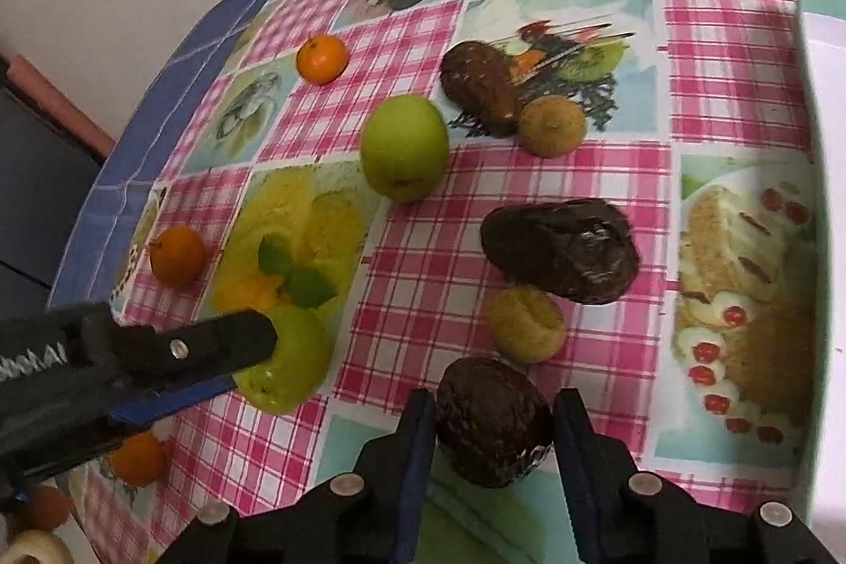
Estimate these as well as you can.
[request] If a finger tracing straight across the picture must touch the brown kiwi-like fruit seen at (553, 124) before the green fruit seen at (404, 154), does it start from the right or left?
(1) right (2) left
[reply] 1
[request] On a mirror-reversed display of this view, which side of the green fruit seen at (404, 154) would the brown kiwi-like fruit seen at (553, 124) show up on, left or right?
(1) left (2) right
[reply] 1
